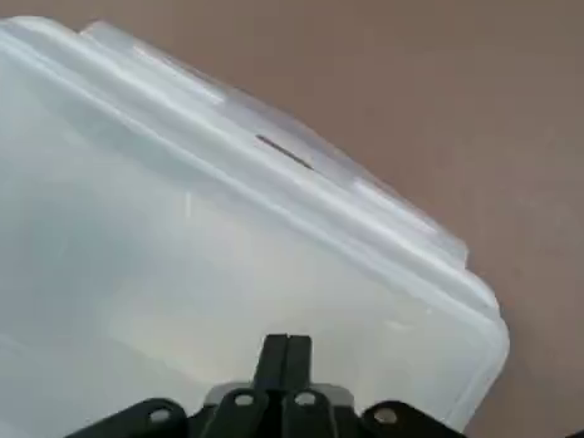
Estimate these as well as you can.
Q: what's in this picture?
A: a translucent whitish plastic container with a clip-style edge sits on a plain brown surface, with a black gripper at the bottom of the view.
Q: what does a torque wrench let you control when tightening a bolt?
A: how much twisting force is applied
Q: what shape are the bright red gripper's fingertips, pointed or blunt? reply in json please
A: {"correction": "the gripper is black, not bright red", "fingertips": "blunt"}
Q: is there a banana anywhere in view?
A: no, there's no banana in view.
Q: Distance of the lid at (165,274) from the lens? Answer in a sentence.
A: Along the camera's viewing axis, the lid at (165,274) is 26.4 cm out.
